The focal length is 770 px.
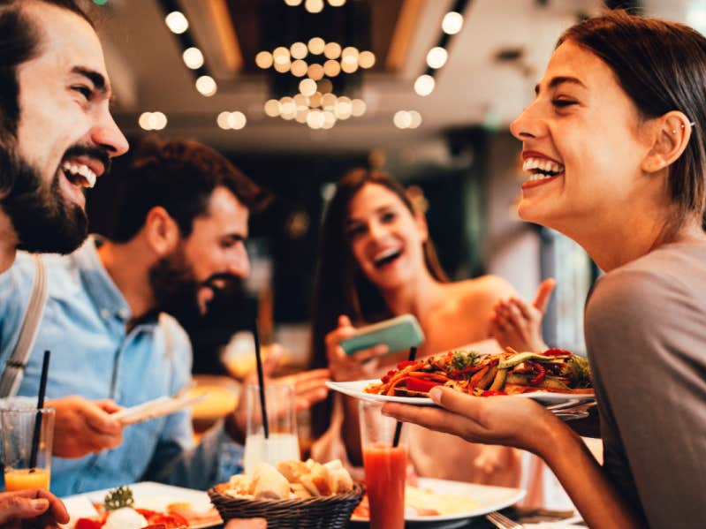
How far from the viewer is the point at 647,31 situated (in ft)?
4.34

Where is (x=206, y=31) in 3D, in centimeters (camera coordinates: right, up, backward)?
(-131, 208, -690)

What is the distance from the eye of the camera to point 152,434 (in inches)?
107

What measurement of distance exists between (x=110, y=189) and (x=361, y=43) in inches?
161

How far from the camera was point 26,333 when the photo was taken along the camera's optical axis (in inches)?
85.2

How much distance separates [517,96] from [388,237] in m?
6.76

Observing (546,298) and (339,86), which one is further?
(339,86)

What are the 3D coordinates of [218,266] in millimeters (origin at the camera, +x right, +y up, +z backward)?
(-513, -7, -2953)

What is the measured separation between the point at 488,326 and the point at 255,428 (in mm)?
1505

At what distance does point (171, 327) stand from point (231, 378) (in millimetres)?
5536

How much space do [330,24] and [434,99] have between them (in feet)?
13.7

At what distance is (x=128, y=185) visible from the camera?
2959 millimetres

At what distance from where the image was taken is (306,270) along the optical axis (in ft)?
41.9

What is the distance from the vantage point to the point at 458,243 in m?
12.4

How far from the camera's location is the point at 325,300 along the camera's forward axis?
340 cm

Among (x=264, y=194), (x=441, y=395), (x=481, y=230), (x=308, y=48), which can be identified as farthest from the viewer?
(x=481, y=230)

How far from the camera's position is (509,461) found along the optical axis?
2.51 m

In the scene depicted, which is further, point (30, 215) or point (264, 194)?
point (264, 194)

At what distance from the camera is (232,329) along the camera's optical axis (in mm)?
11642

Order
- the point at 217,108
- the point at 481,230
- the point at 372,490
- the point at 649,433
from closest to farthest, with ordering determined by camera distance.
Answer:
the point at 649,433, the point at 372,490, the point at 217,108, the point at 481,230

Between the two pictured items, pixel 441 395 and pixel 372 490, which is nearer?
pixel 441 395

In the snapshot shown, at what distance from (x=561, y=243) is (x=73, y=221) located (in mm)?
10084

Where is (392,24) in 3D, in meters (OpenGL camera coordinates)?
(0.35, 2.12, -6.77)
